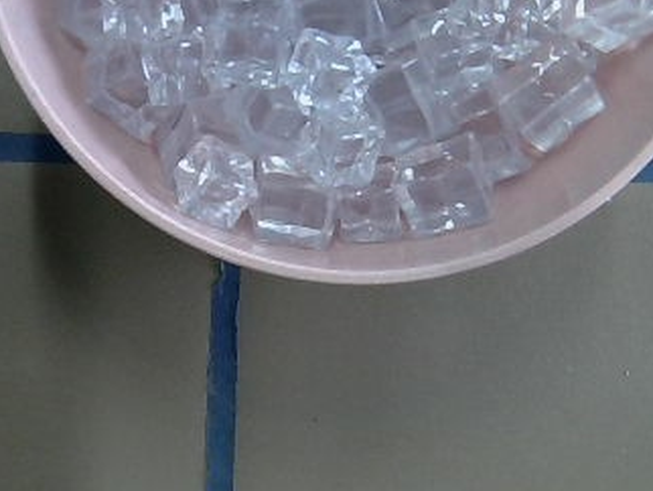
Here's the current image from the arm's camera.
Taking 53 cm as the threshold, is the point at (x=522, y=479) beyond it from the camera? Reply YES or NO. NO
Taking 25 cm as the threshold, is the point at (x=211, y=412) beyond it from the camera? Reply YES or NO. YES
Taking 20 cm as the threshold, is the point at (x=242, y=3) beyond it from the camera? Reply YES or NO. YES
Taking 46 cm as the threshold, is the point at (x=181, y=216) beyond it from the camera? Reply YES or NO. NO
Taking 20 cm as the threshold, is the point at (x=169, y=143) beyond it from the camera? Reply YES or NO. YES
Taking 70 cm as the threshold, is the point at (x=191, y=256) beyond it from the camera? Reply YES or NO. NO
